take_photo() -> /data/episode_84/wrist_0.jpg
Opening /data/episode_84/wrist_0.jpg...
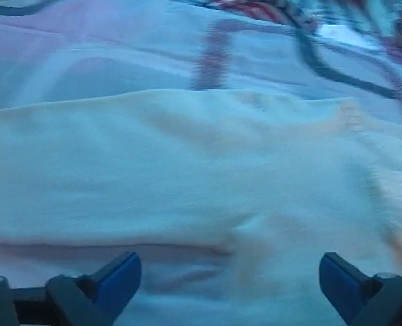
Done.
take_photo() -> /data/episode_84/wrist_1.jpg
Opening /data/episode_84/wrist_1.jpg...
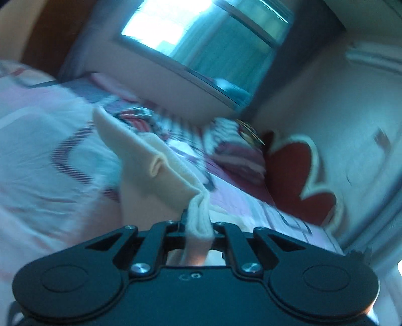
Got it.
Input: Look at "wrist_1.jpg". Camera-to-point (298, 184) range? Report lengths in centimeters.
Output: 131.8 cm
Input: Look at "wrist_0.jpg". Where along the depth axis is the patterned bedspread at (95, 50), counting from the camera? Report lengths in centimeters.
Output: 33.3 cm
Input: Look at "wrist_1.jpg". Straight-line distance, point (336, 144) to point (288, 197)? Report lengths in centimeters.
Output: 60.8 cm
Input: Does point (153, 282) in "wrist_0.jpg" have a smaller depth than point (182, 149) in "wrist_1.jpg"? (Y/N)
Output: Y
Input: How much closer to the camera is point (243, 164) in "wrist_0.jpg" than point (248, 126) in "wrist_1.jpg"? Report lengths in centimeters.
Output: 146.7 cm
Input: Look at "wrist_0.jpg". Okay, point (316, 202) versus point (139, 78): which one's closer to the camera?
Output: point (316, 202)
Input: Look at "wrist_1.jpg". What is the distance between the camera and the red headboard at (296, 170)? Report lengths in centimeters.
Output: 139.1 cm
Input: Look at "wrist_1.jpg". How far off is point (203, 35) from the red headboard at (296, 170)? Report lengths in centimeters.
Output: 160.0 cm
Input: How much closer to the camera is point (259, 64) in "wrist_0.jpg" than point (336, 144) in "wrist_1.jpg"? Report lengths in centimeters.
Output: 83.1 cm
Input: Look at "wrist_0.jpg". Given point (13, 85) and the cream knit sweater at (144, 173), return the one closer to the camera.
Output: the cream knit sweater at (144, 173)
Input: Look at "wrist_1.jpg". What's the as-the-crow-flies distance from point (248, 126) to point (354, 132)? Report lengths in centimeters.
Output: 99.8 cm
